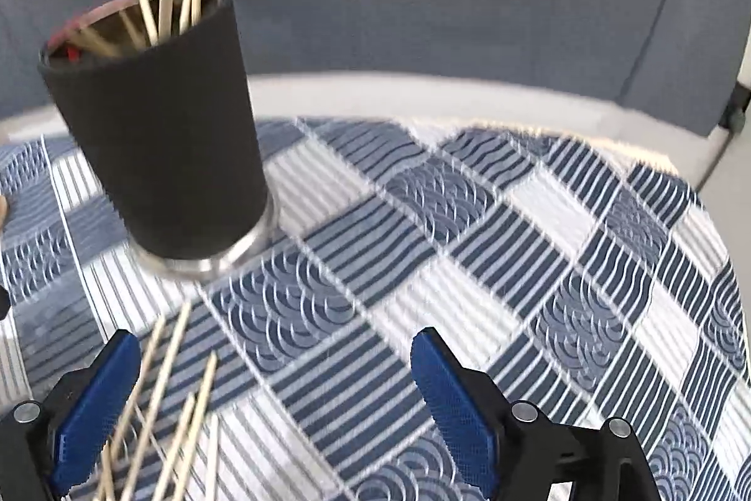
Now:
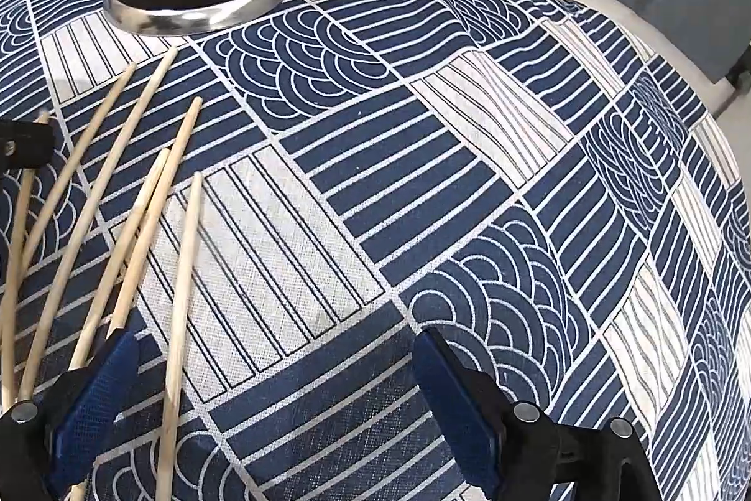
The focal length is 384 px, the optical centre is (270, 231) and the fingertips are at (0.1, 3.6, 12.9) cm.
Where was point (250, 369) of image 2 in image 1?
out of view
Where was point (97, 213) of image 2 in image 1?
[151, 436]
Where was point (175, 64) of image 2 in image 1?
[192, 318]
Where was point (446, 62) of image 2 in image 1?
[406, 283]
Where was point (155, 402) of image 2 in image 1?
out of view
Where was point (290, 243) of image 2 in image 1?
[277, 459]
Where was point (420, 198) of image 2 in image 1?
[371, 417]
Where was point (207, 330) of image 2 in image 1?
out of view
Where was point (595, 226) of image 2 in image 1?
[535, 398]
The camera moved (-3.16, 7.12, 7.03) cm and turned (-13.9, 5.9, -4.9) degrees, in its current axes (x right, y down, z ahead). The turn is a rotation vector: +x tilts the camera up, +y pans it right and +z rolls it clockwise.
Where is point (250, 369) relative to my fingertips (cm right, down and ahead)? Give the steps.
Match in image 1: out of view, so can't triangulate
Estimated depth ≈ 11.7 cm
Right of the camera ≈ -0.6 cm
Down from the camera ≈ 4.4 cm
Offset = (right, down, depth) − fingertips = (-0.6, 4.4, 11.7) − (0.1, 3.6, 12.9) = (-0.7, 0.8, -1.2) cm
Is that point where the fingertips would close? yes
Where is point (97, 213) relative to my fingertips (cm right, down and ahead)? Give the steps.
Match in image 1: (151, 436)
Lens distortion: too large to triangulate
Estimated depth ≈ 13.7 cm
Right of the camera ≈ -6.7 cm
Down from the camera ≈ -0.7 cm
Offset = (right, down, depth) − fingertips = (-6.7, -0.7, 13.7) − (0.1, 3.6, 12.9) = (-6.8, -4.3, 0.8) cm
Is that point where the fingertips would close? no
